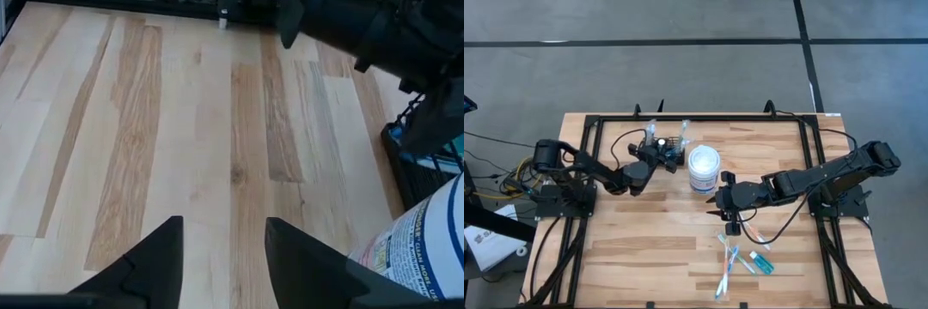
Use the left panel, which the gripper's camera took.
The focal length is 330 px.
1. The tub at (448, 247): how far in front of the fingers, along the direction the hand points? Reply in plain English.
I'd say 2.4cm.
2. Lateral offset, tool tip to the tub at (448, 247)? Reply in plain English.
Best guess: 10.0cm right.
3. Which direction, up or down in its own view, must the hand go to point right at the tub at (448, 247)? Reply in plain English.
Go down to aim at the tub at (448, 247).
